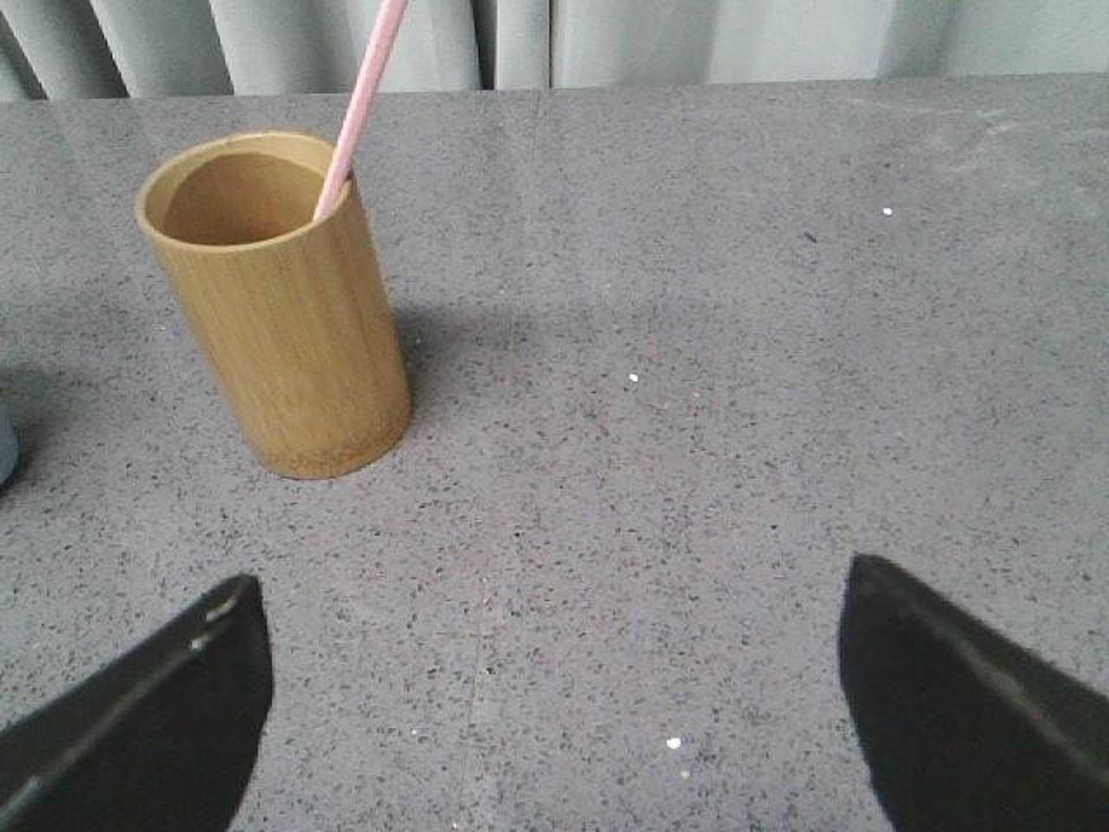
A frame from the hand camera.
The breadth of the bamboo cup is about 7.4cm.
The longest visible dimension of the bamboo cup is 14.7cm.
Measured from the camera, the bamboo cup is 30.5cm away.
